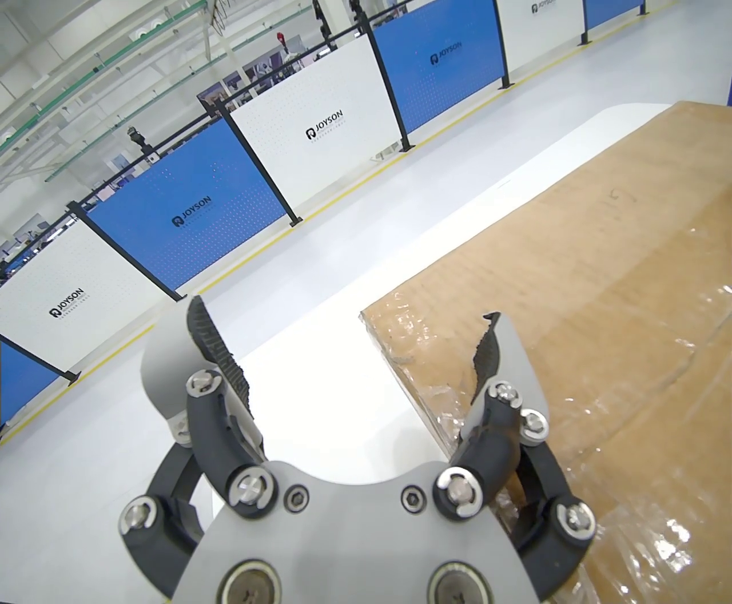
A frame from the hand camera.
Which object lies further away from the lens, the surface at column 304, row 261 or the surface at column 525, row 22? the surface at column 525, row 22
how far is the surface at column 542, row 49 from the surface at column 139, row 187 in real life about 14.9 feet
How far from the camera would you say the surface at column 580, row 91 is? about 7.2 feet
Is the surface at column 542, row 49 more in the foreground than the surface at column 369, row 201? no
